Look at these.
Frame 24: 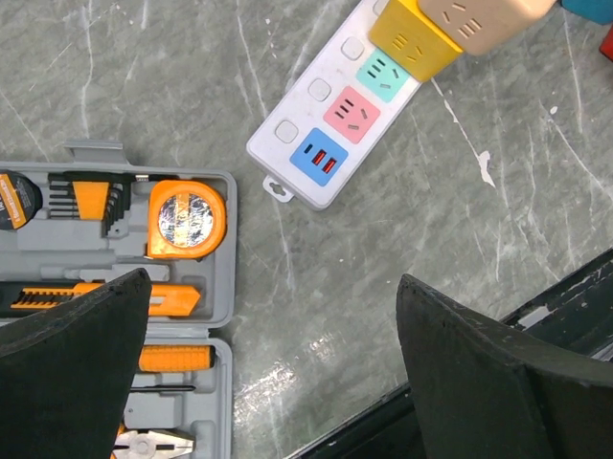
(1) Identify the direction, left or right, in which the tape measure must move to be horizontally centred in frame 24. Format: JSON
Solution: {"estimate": "right"}
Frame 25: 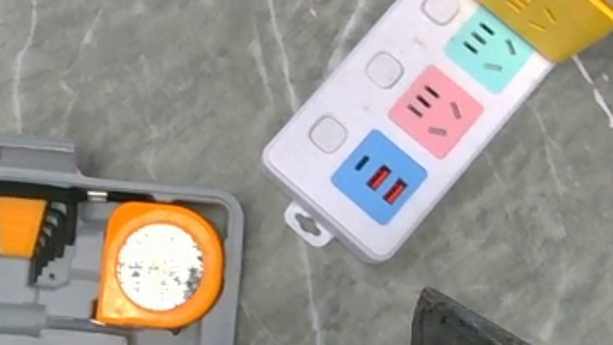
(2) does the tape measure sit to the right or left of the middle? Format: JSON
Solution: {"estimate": "left"}
